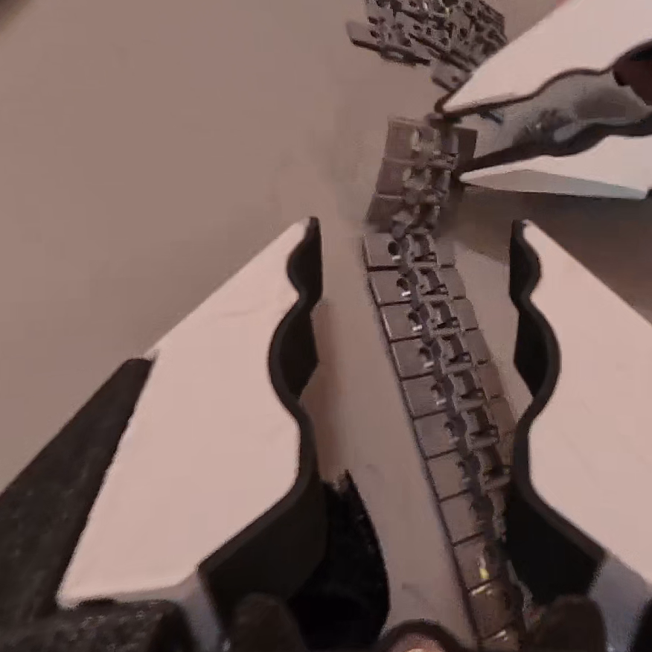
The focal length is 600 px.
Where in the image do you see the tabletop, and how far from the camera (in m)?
(35, 186), 0.164 m

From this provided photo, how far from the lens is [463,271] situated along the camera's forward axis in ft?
0.704

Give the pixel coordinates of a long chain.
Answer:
(433, 348)

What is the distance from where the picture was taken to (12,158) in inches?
6.47

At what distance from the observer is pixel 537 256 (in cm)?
11.3

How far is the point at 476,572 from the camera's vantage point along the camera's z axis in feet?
0.556

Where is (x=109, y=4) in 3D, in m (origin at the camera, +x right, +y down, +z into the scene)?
(-0.066, -0.103, 0.195)

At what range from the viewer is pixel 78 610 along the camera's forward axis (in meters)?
0.067

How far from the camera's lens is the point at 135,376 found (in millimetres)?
95

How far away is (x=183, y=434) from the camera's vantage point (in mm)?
84

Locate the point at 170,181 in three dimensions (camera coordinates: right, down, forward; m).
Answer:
(-0.042, -0.043, 0.180)

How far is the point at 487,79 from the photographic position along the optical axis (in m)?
0.170
